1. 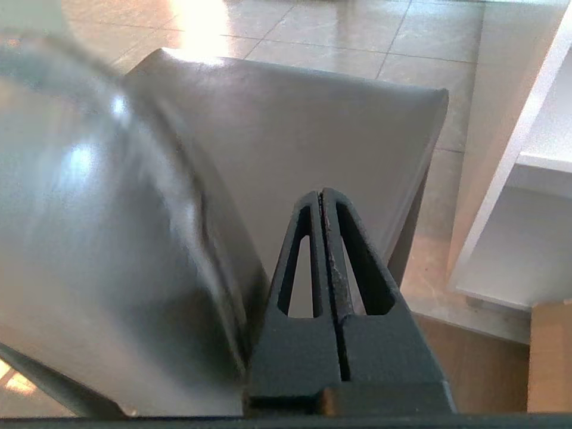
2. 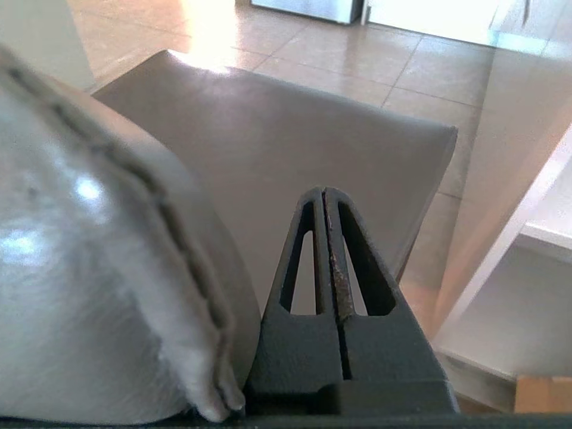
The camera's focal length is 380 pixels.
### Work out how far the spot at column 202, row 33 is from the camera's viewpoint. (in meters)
1.77 m

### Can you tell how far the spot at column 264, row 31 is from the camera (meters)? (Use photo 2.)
1.82 m

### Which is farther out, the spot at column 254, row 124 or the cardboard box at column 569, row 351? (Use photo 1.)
The cardboard box at column 569, row 351

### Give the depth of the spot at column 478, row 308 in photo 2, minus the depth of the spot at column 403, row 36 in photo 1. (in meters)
-1.06 m

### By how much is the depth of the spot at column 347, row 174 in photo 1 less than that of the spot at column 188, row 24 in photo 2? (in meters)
1.46 m

